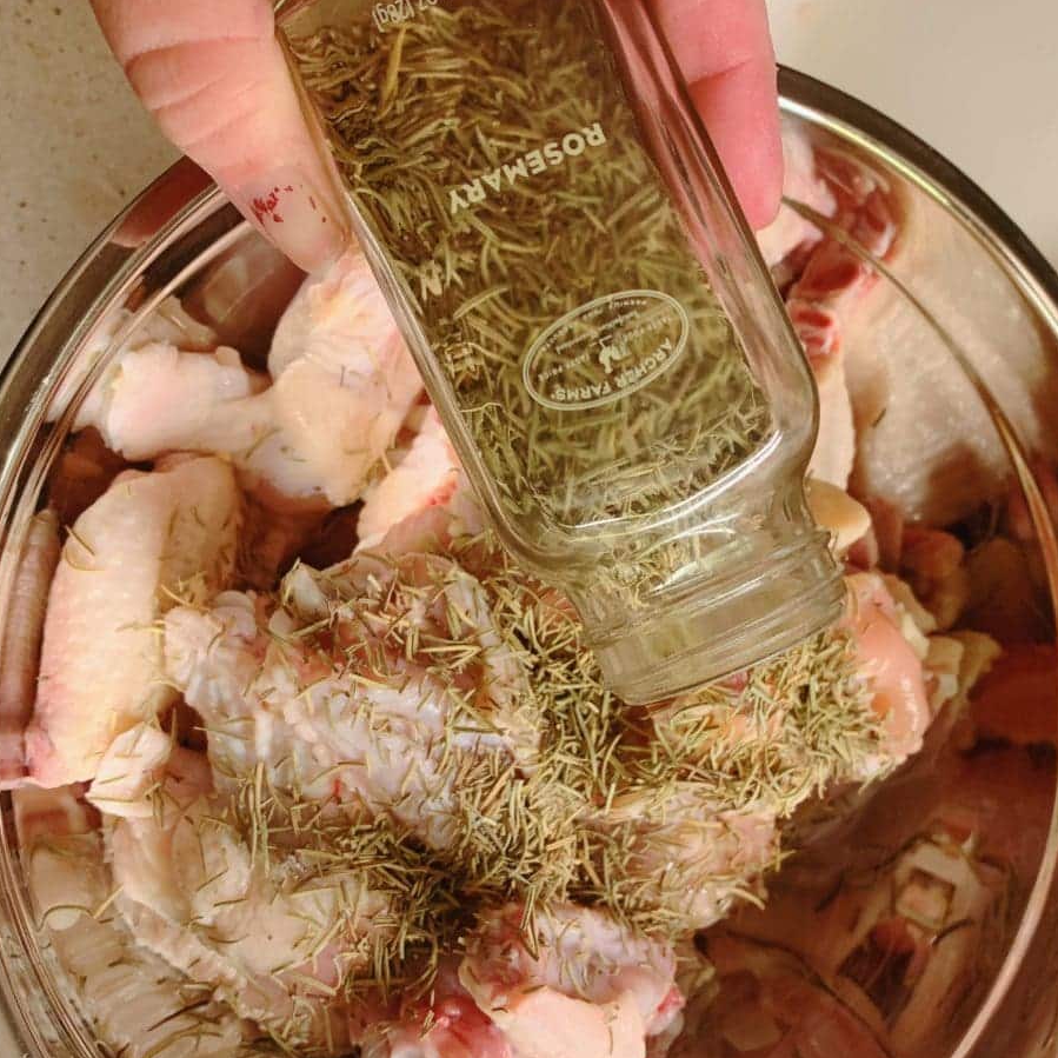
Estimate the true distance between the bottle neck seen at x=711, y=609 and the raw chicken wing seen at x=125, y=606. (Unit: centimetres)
10.8
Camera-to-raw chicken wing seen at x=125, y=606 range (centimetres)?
31.7
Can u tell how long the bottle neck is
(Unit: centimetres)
4.3
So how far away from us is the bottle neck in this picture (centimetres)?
29.3
